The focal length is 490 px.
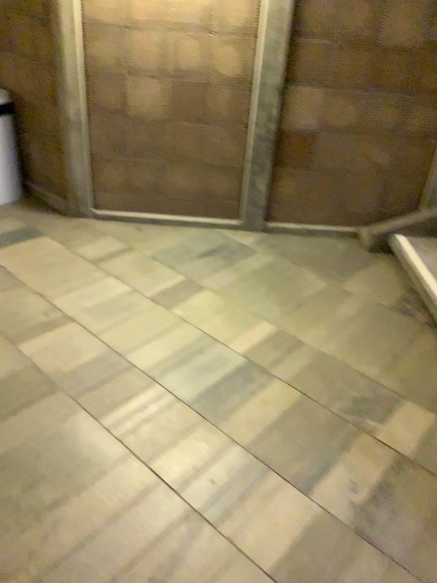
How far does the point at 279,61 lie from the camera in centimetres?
285

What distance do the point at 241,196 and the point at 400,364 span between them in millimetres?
1573

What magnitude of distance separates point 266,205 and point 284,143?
16.8 inches

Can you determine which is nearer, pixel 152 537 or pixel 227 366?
pixel 152 537

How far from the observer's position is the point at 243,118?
3033mm

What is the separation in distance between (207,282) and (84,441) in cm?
125

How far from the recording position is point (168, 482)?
164cm

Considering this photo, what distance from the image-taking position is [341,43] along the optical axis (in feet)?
9.20

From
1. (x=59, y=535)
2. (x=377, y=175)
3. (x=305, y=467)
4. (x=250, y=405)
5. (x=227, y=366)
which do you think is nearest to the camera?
(x=59, y=535)

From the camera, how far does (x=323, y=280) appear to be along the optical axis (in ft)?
9.51

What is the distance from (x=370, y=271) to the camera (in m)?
3.04

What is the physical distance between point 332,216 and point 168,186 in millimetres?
1141

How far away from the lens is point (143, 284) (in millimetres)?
2719

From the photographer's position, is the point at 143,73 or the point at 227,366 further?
the point at 143,73

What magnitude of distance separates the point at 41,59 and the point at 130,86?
647 mm

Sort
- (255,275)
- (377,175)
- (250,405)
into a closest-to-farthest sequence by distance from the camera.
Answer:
1. (250,405)
2. (255,275)
3. (377,175)

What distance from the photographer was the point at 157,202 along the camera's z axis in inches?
132

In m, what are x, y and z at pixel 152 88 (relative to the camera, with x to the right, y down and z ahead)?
(-0.40, -1.19, 2.96)

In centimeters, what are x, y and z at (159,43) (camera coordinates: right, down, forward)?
(-34, -140, 283)

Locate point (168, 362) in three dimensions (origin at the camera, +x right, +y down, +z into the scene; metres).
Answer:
(-0.22, 0.34, 2.17)

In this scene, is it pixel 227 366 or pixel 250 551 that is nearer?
pixel 250 551

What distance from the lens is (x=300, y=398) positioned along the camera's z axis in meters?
2.04

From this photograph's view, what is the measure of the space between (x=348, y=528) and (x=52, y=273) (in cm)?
199
